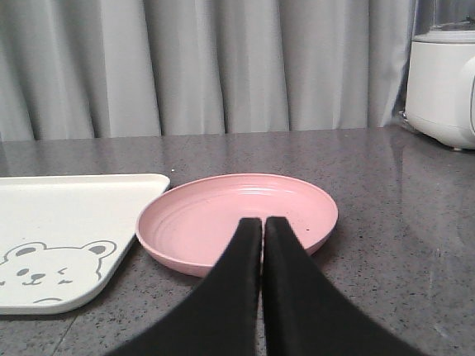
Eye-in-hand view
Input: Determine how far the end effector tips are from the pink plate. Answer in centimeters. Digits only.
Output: 32.0
